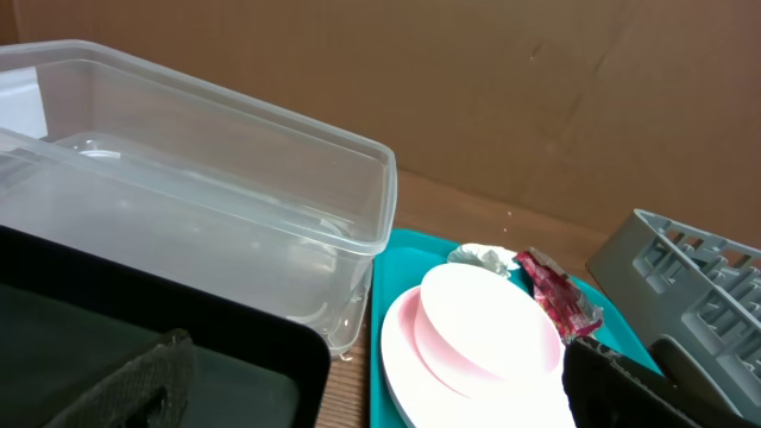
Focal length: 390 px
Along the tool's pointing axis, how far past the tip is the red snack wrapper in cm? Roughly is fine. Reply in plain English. 23cm more.
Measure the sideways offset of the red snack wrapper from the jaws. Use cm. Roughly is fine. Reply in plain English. It comes to 19cm right.
